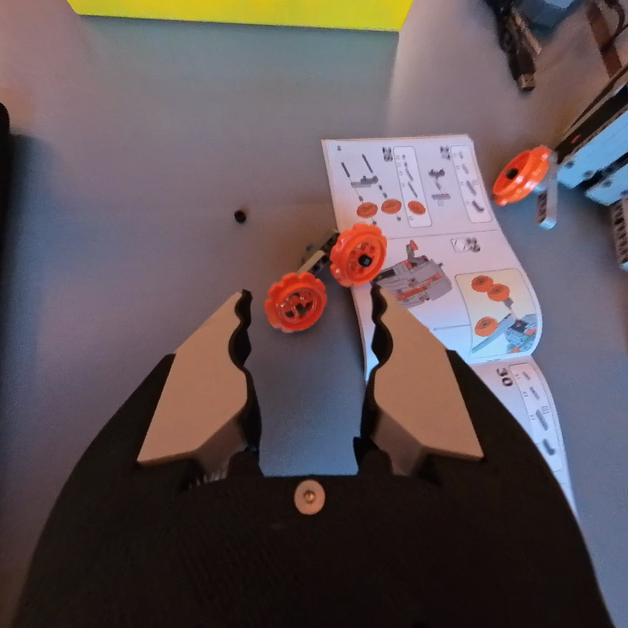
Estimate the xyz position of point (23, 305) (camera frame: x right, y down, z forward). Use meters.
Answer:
(-0.176, -0.005, 0.159)

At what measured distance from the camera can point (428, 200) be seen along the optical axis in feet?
0.673

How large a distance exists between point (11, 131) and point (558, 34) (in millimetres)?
480

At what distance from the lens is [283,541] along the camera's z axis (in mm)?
45

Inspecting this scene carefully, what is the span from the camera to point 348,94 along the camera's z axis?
21.9 centimetres

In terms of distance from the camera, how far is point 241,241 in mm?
184

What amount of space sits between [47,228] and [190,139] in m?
0.112

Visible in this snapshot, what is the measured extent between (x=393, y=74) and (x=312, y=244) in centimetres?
17.7

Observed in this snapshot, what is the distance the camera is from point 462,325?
0.566 ft

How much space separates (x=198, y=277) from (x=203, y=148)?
100 mm

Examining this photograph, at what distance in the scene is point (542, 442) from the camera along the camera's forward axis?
174mm

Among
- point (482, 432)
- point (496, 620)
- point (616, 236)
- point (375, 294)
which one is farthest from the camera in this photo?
point (616, 236)

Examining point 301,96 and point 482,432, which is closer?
point 482,432

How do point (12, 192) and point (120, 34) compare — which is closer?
point (12, 192)

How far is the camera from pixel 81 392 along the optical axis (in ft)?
0.505

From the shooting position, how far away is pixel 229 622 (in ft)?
0.122

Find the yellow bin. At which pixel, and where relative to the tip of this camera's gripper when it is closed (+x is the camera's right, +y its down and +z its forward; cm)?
(237,11), offset (-5.9, -22.9, 5.8)

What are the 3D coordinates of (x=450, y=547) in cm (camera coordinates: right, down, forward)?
(2.3, 3.9, 4.4)
